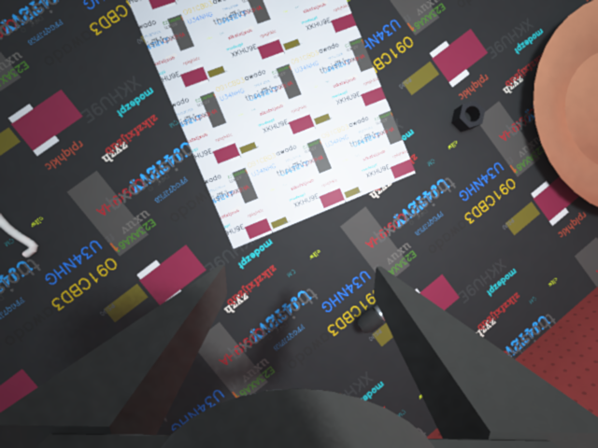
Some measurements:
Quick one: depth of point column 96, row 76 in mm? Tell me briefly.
Approximately 253 mm.
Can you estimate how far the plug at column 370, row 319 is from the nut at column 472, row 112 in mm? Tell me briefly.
Somewhere around 247 mm.
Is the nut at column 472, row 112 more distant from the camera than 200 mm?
Yes
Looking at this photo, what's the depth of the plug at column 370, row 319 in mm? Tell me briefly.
Around 254 mm.
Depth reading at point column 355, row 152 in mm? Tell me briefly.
Point column 355, row 152 sits about 272 mm away.
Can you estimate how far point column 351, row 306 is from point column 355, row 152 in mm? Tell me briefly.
Best guess: 164 mm.
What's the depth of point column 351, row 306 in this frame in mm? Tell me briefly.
About 271 mm from the camera.
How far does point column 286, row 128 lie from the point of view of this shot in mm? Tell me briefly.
Its depth is about 267 mm.
